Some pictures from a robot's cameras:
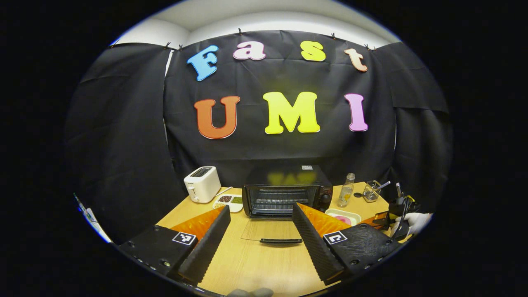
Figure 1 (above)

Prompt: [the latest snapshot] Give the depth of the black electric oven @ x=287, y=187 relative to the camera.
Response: Around 40.6 centimetres.

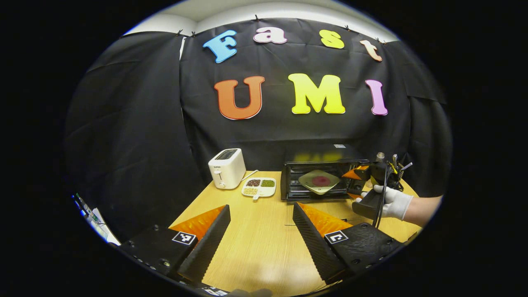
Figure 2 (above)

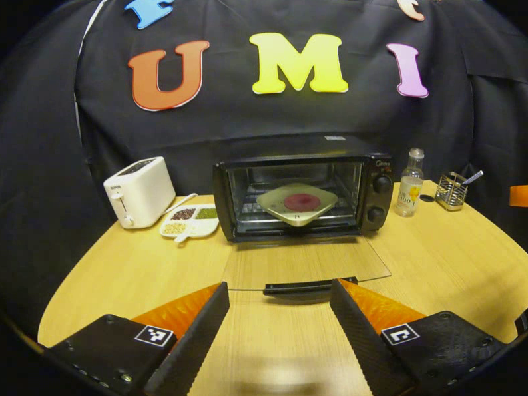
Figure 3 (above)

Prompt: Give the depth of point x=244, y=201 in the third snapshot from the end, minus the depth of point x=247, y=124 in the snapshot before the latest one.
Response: -26.0 centimetres.

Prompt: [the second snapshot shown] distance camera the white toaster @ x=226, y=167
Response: Around 51.5 centimetres.

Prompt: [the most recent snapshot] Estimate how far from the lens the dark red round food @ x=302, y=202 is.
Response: Around 42.7 centimetres.

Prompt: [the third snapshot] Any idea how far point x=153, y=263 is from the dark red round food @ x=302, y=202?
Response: Around 33.5 centimetres.

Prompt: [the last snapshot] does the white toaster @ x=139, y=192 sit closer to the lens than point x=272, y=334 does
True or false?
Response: False.

